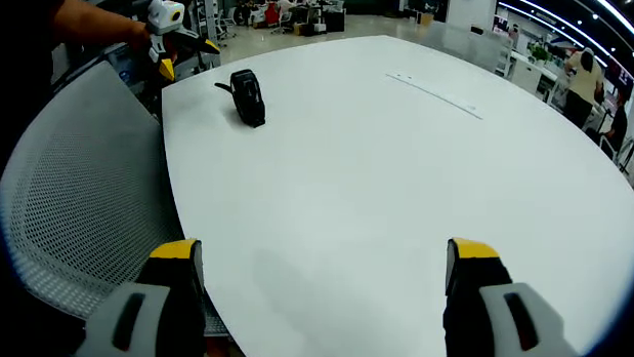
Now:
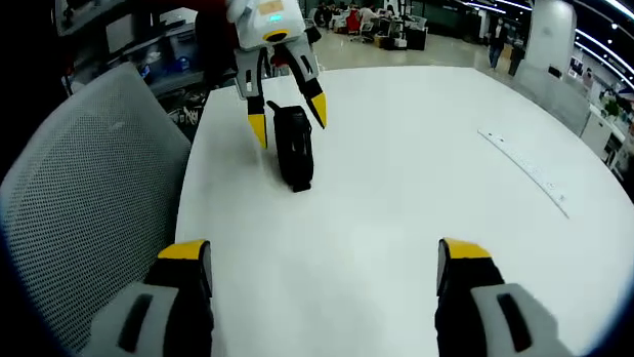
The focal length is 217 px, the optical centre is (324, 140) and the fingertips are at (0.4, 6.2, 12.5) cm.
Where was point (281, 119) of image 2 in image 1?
[235, 79]
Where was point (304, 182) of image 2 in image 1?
[260, 119]
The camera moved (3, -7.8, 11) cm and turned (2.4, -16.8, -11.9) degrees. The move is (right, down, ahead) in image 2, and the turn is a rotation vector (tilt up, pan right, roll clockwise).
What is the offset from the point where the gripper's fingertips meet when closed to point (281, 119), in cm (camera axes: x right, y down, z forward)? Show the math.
Same point in image 1: (235, 79)
Lens distortion: too large to triangulate
Estimated depth ≈ 26.6 cm
Right of the camera ≈ -5.5 cm
Down from the camera ≈ -2.6 cm
Offset = (right, down, depth) - fingertips = (-5.5, -2.6, 26.6) - (0.4, 6.2, 12.5) = (-5.9, -8.8, 14.1) cm
Would closing now pinch that exact spot? no
